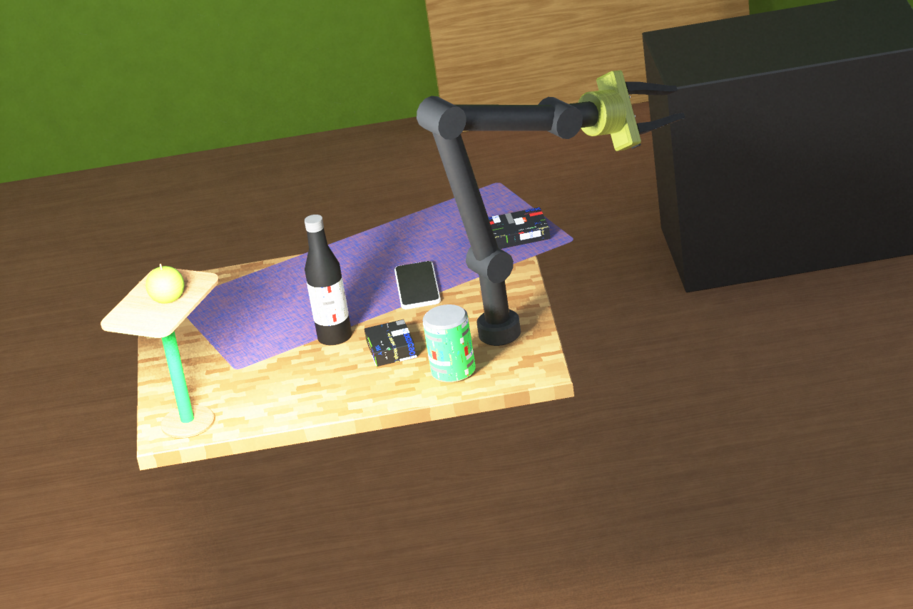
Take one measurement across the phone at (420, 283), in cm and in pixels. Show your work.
Physical span ≈ 6.8 cm
Edge pixels: (398, 288), (435, 281)
Span in pixels = √((435 - 398)² + (288 - 281)²) = 38 px
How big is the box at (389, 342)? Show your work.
Physical span ≈ 7.2 cm
Edge pixels: (369, 347), (410, 338)
Span in pixels = √((410 - 369)² + (347 - 338)²) = 42 px
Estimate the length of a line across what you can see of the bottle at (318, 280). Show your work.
Physical span ≈ 6.0 cm
Edge pixels: (306, 283), (342, 276)
Span in pixels = √((342 - 306)² + (283 - 276)²) = 37 px
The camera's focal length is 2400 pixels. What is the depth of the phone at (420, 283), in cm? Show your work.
Depth = focal length · physical span / span in pixels = 2400 · 6.8 / 38 = 429.5 cm
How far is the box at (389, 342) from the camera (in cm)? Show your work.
Depth = focal length · physical span / span in pixels = 2400 · 7.2 / 42 = 411.4 cm
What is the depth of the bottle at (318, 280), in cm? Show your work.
Depth = focal length · physical span / span in pixels = 2400 · 6.0 / 37 = 389.2 cm
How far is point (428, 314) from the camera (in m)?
3.913
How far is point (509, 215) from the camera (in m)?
4.334
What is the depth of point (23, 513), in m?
5.416
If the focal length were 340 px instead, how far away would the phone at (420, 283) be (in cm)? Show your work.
Depth = focal length · physical span / span in pixels = 340 · 6.8 / 38 = 60.8 cm
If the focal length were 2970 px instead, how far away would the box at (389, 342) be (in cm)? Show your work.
Depth = focal length · physical span / span in pixels = 2970 · 7.2 / 42 = 509.1 cm
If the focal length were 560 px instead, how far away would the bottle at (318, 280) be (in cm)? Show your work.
Depth = focal length · physical span / span in pixels = 560 · 6.0 / 37 = 90.8 cm
